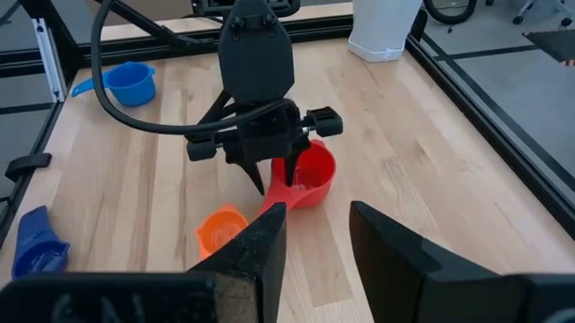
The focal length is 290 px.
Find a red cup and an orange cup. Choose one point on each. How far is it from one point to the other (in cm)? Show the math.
Red cup: at (304, 196), depth ≈ 34.8 cm
Orange cup: at (225, 223), depth ≈ 36.4 cm
Difference in the image plane ≈ 10.5 cm
Depth difference = 36.4 − 34.8 = 1.6 cm
Total distance = √(difference in the image plane² + depth difference²) = √(10.5² + 1.6²) = 10.6 cm
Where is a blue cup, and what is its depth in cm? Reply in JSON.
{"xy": [40, 256], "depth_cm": 34.7}
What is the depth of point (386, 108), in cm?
53.2
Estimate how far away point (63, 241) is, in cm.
36.8
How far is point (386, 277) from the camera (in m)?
0.074
